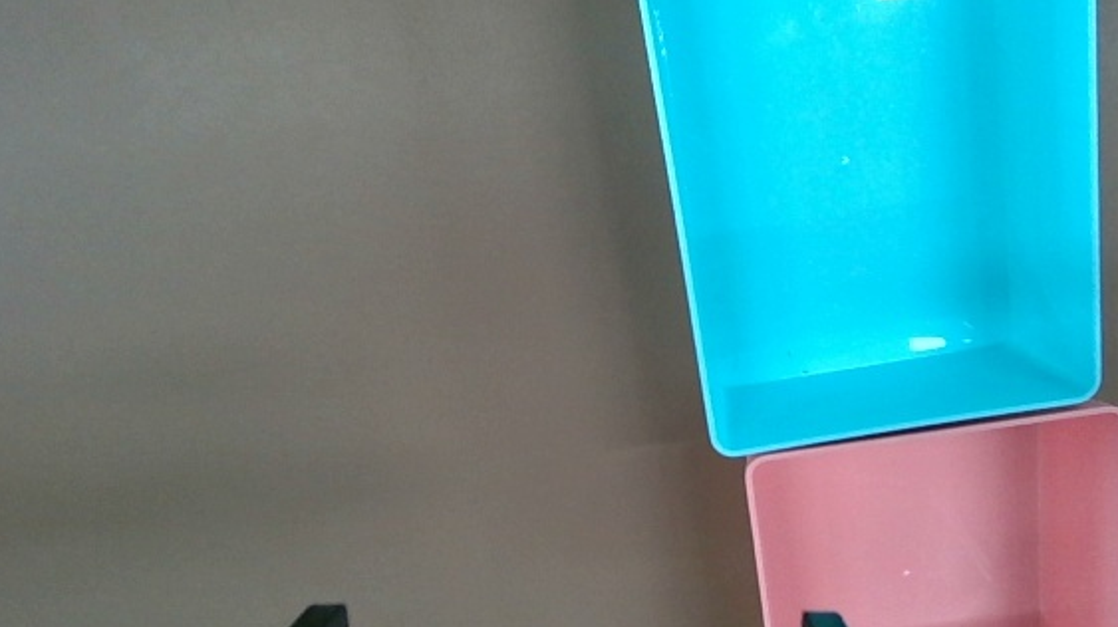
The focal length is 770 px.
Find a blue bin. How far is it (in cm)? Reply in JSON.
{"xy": [872, 36], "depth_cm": 50.8}
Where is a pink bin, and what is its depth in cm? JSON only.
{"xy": [966, 544], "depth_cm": 60.5}
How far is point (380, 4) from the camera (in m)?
0.51
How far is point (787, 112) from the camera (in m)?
0.52
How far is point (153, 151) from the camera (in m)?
0.54
